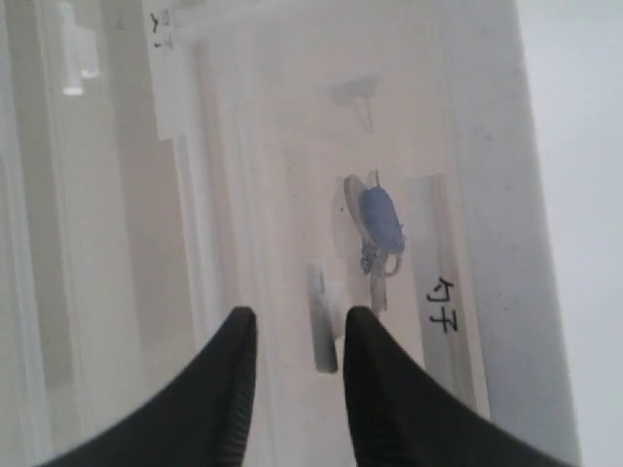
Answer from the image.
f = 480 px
1. checking depth order, the surface at [499, 22] or the surface at [411, 377] nearer the camera?
A) the surface at [499, 22]
B) the surface at [411, 377]
B) the surface at [411, 377]
2. What's the camera depth reading for the surface at [353, 365]?
A) 65 millimetres
B) 105 millimetres
B) 105 millimetres
3. Depth comparison between the surface at [540, 355] and the surface at [104, 90]: which is farther?
A) the surface at [104, 90]
B) the surface at [540, 355]
A) the surface at [104, 90]
4. depth from camera for the surface at [526, 188]
A) 104 millimetres
B) 204 millimetres
C) 53 millimetres
A) 104 millimetres
5. I'd like the distance from the camera to the surface at [492, 313].
A) 55 millimetres
B) 107 millimetres
B) 107 millimetres
